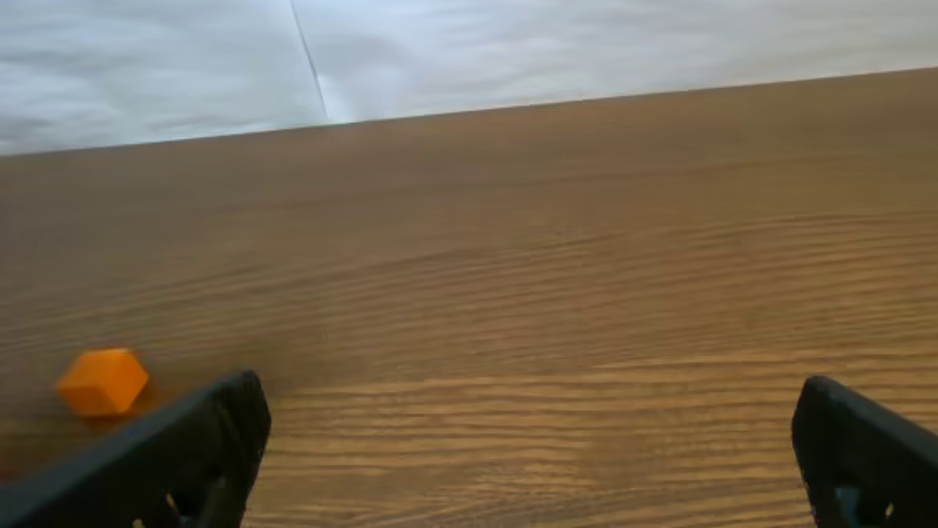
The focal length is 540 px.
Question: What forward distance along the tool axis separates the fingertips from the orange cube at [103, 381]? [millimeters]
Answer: 146

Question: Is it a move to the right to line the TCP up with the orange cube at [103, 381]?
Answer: Nope

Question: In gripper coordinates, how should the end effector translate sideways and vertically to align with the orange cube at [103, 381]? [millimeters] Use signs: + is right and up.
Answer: (-238, -139)

